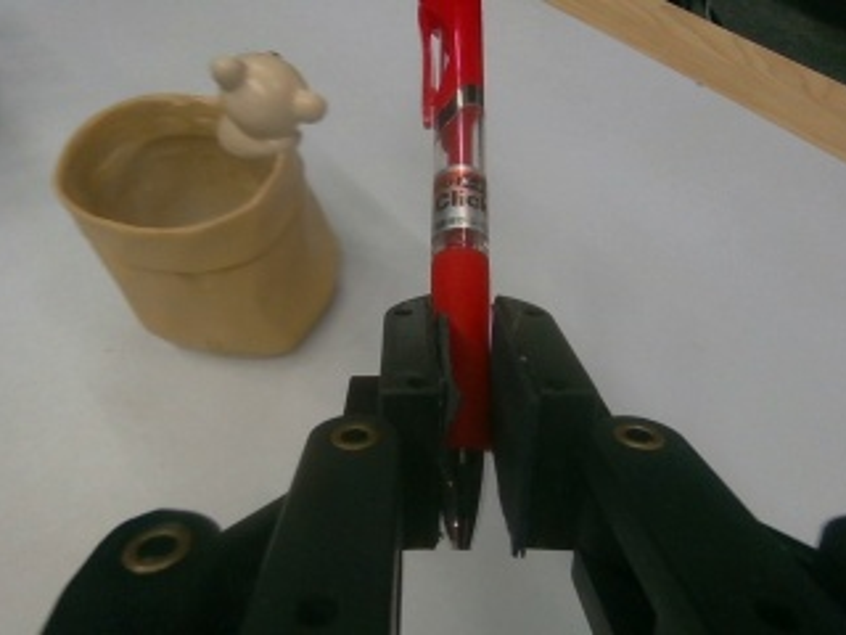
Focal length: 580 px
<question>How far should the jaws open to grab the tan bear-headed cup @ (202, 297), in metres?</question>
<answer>0.073 metres</answer>
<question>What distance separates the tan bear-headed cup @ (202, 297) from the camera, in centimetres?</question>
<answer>19.2 centimetres</answer>
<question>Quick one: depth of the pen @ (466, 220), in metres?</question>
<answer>0.098 metres</answer>
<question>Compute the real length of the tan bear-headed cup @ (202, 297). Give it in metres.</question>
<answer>0.105 metres</answer>
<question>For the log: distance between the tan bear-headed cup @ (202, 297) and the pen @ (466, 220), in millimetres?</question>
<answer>124 millimetres</answer>
